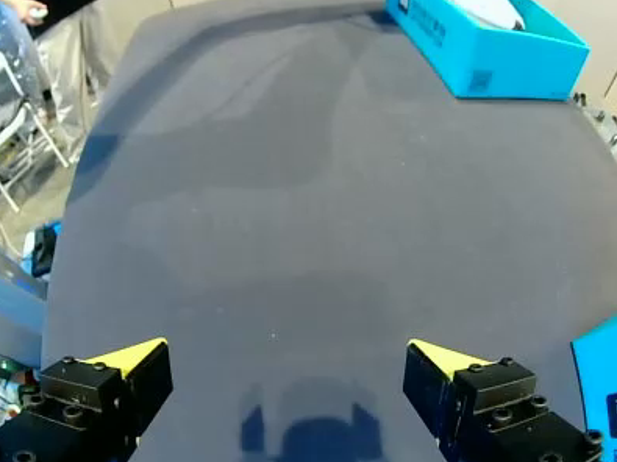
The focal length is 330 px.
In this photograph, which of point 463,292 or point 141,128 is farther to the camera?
point 141,128

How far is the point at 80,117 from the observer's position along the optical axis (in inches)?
42.80

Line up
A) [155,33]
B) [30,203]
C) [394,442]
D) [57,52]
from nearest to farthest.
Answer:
[394,442]
[155,33]
[57,52]
[30,203]

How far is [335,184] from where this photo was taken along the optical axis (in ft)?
1.31

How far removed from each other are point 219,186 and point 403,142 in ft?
0.84

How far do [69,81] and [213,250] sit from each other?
3.934ft

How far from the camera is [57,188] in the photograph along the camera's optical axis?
1427mm

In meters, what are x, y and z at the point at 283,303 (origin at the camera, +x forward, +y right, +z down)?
(0.330, -0.025, 0.074)

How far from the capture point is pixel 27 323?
1.715 ft

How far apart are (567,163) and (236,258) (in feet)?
1.75

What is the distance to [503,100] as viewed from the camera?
0.48 m

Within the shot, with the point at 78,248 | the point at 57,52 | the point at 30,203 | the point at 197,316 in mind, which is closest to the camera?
the point at 197,316

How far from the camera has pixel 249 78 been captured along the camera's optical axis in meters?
0.52

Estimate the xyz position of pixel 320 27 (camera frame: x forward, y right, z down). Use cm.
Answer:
(60.5, 3.2, -43.4)

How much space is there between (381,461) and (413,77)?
55.9cm

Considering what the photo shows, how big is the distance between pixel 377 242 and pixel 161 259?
24.9 centimetres

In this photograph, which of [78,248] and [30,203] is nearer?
[78,248]

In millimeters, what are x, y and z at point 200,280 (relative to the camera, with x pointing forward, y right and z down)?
(345, -118, 54)

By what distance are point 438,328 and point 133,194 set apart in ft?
1.36

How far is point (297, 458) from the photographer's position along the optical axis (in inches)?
9.99

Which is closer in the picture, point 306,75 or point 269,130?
point 269,130

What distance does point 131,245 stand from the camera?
36.7 centimetres

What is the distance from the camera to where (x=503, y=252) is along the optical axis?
0.35 metres
